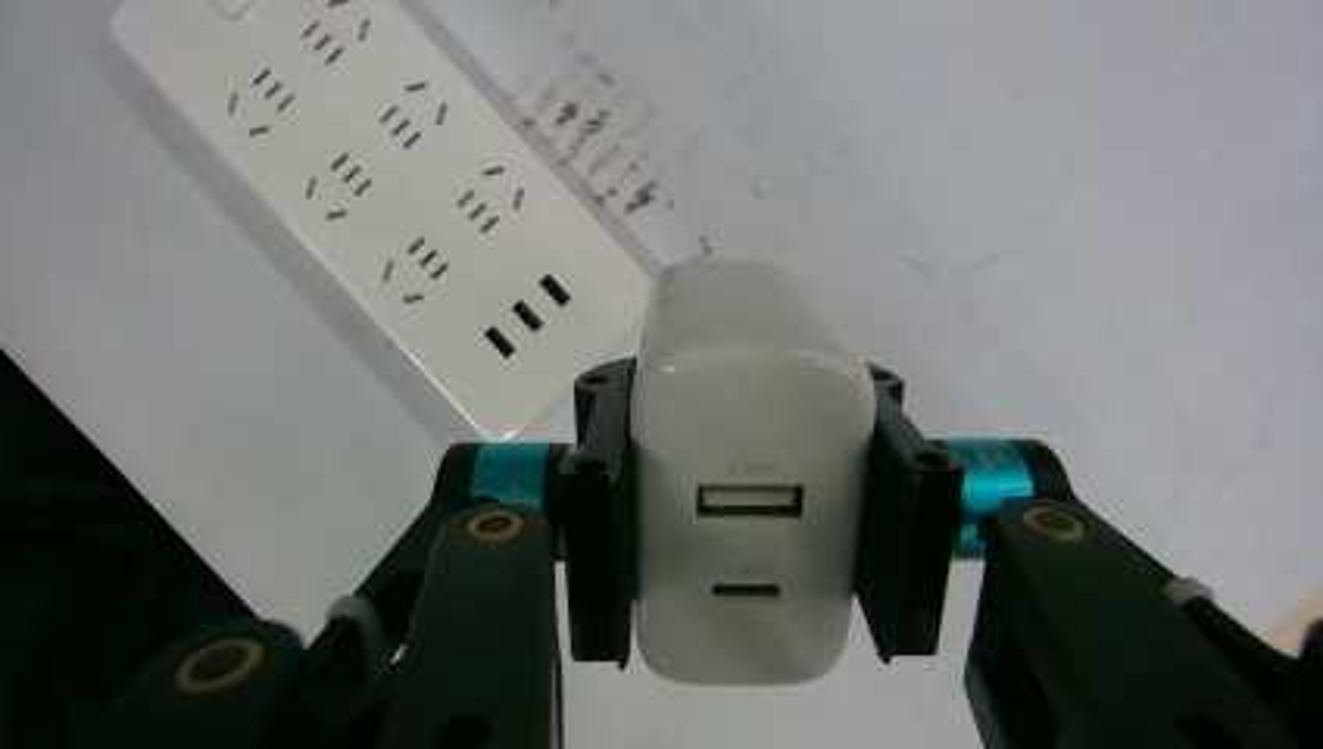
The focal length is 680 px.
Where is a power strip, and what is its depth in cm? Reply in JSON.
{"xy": [322, 95], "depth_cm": 24.4}
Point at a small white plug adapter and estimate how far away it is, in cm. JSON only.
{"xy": [750, 429], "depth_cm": 8.5}
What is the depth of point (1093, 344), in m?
0.276
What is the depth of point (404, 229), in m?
0.248
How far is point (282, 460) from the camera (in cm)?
28.1
